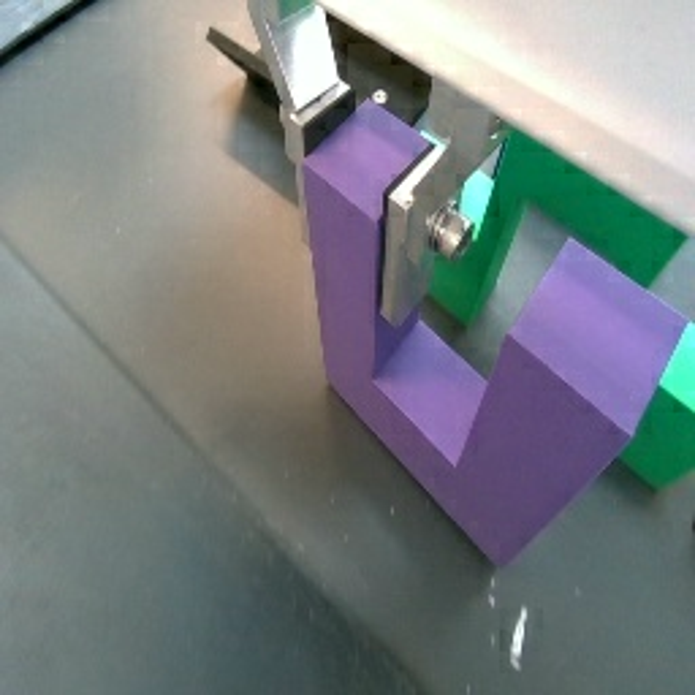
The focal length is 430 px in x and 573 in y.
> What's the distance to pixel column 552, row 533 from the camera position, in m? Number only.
0.184
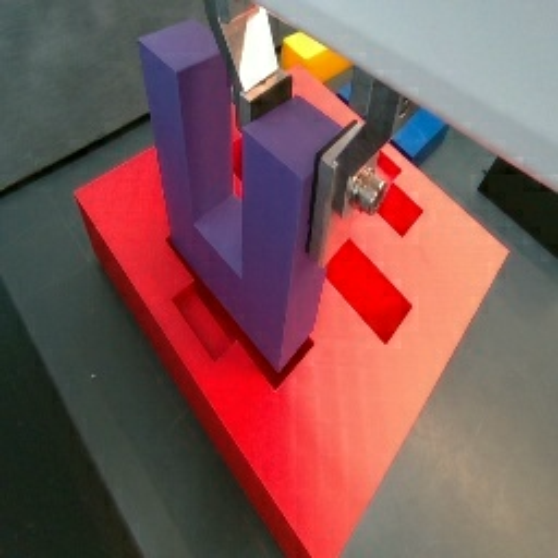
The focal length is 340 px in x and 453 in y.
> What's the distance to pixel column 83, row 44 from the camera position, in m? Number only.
0.308
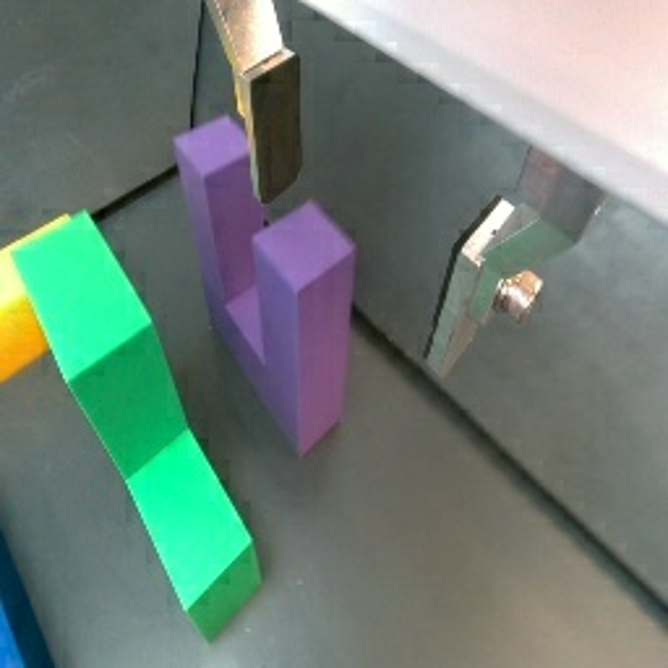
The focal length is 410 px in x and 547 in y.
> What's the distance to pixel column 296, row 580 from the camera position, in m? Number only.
0.197
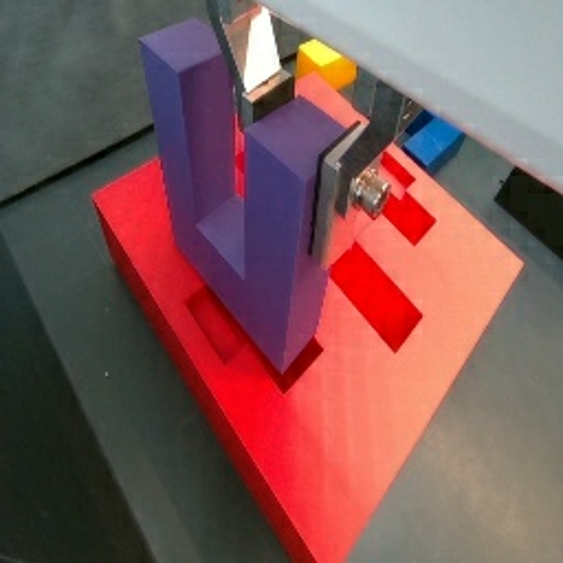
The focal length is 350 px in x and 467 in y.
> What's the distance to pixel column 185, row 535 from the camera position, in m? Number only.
0.201
